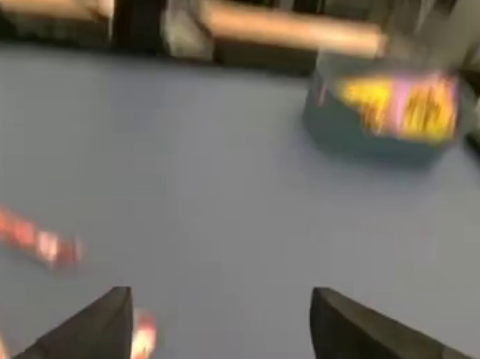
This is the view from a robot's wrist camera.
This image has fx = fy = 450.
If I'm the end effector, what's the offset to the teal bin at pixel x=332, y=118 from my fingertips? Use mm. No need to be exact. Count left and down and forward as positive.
-129, -6, +324
